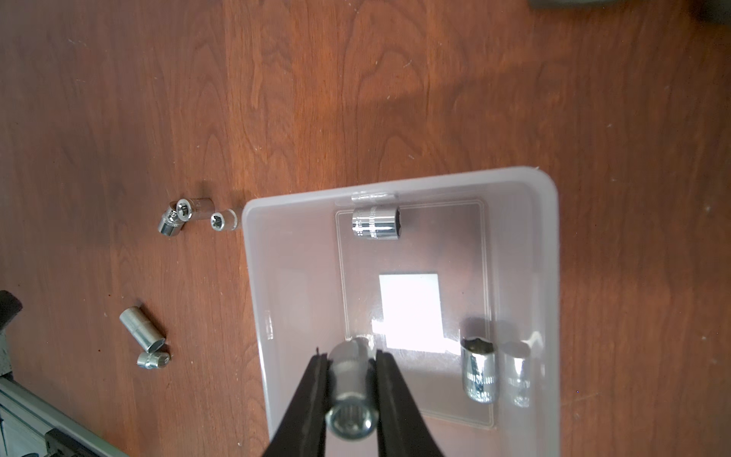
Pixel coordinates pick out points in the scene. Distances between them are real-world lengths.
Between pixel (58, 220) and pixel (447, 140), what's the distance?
17.7 inches

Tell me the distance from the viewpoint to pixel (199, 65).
7.9 inches

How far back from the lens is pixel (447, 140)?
5.6 inches

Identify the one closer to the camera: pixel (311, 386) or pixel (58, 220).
pixel (311, 386)

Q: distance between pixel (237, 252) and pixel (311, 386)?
6.2 inches

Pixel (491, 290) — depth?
5.5 inches

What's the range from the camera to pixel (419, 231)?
6.0 inches

